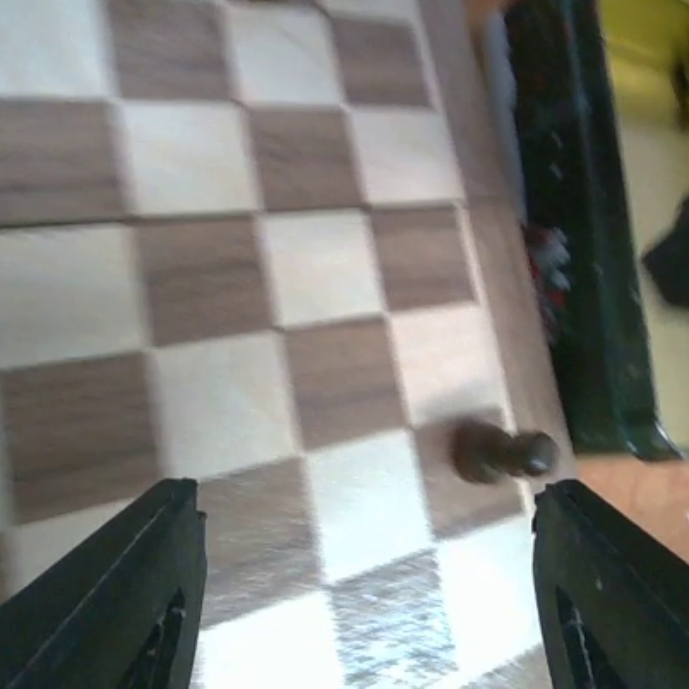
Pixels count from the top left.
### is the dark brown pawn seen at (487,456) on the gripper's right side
yes

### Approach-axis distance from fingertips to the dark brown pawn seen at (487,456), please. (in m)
0.064 m

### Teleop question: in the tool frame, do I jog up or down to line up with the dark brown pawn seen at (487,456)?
down

